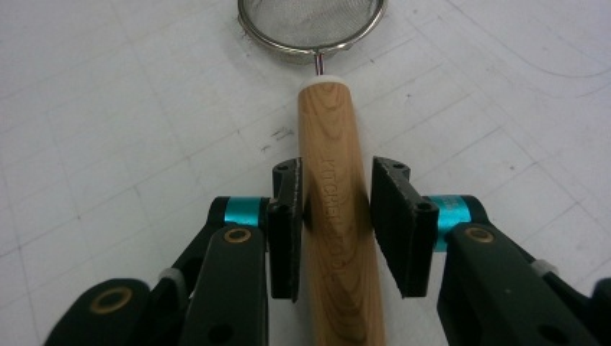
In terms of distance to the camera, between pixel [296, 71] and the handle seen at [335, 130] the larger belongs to pixel [296, 71].
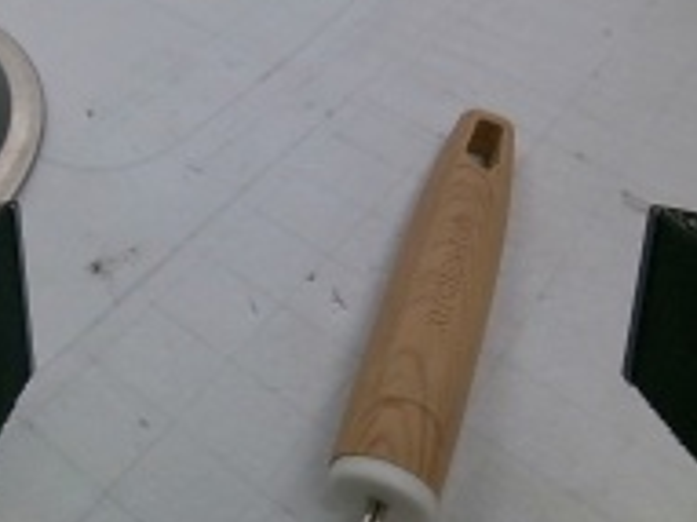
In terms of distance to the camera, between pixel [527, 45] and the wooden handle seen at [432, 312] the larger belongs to pixel [527, 45].
